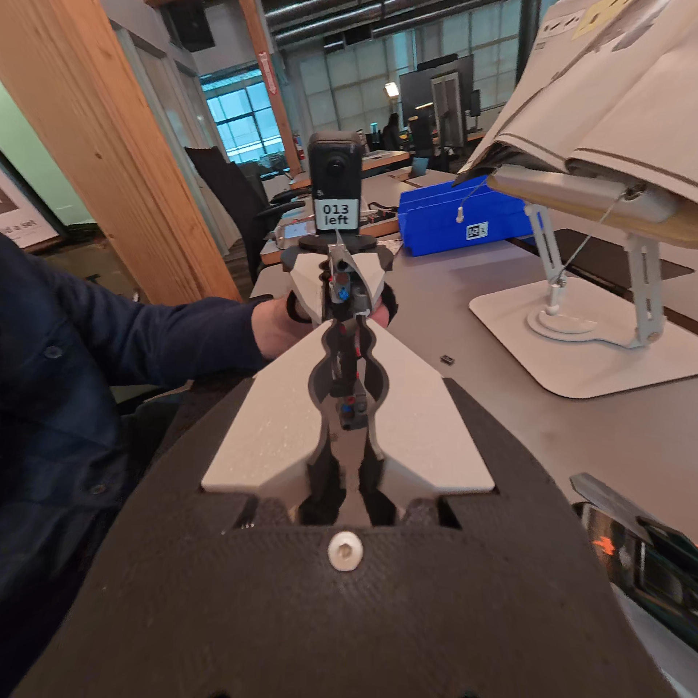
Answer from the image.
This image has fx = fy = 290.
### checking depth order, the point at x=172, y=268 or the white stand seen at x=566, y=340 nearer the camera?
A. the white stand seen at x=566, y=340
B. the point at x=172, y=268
A. the white stand seen at x=566, y=340

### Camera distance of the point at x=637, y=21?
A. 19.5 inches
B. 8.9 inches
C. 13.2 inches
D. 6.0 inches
B. 8.9 inches

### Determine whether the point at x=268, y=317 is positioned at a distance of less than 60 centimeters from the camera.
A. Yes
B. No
A. Yes

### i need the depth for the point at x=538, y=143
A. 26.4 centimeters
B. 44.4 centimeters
A. 26.4 centimeters

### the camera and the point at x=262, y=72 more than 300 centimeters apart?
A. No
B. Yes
B. Yes

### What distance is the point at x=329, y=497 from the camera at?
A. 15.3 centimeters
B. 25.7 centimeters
B. 25.7 centimeters

